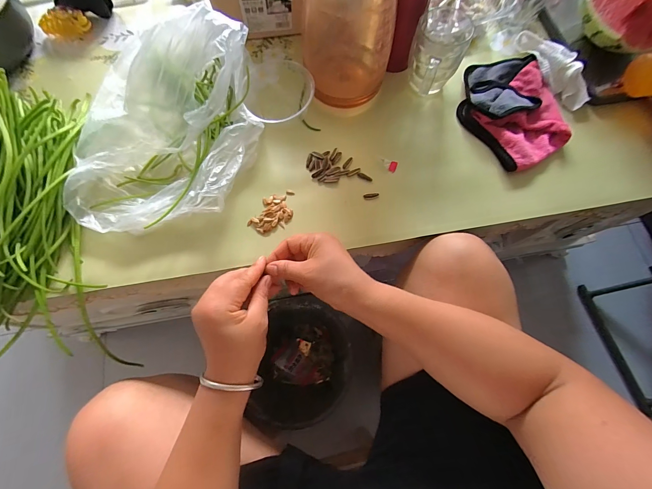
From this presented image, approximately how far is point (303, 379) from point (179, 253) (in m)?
0.437

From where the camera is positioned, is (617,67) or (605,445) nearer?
(605,445)

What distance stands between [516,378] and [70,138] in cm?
61.5

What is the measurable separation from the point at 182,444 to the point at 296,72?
53.0cm

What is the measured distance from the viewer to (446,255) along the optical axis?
383 millimetres

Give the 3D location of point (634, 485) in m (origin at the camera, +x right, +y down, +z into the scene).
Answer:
(0.200, 0.157, 0.196)

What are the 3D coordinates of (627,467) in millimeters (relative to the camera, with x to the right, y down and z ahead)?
(205, 151, 205)

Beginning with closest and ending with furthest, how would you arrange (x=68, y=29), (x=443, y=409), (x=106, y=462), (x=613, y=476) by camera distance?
1. (x=613, y=476)
2. (x=106, y=462)
3. (x=443, y=409)
4. (x=68, y=29)

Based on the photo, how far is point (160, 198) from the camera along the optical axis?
0.399 metres

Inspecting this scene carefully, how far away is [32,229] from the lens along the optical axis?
0.376 m

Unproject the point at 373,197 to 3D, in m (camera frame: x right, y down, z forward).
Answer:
(0.068, -0.066, 0.426)

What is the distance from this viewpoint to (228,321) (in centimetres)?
28.9

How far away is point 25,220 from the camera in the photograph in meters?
0.371

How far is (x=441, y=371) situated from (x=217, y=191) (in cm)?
33.4

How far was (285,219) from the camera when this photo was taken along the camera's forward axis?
0.414 metres

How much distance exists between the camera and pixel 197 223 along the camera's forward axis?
39.5 cm

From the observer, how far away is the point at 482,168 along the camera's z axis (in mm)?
439

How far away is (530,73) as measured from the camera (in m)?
0.473

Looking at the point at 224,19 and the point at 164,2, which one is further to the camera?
the point at 164,2

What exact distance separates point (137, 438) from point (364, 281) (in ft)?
1.036

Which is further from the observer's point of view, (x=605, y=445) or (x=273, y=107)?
(x=273, y=107)

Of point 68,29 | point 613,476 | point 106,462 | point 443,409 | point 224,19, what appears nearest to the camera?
point 613,476

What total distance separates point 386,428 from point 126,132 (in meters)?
0.607
